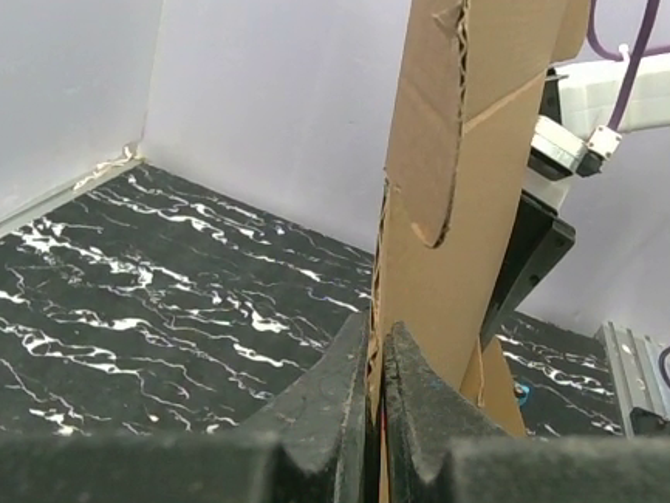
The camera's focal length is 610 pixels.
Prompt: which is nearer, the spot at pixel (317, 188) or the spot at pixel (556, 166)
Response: Looking at the spot at pixel (317, 188) and the spot at pixel (556, 166), what sits nearer the lens is the spot at pixel (556, 166).

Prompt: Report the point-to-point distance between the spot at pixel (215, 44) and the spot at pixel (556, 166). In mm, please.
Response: The segment joining the spot at pixel (215, 44) and the spot at pixel (556, 166) has a length of 597 millimeters.

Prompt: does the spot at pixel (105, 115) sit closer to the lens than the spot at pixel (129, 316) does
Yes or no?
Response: No.

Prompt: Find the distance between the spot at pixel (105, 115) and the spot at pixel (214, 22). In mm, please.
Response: The spot at pixel (105, 115) and the spot at pixel (214, 22) are 193 millimeters apart.

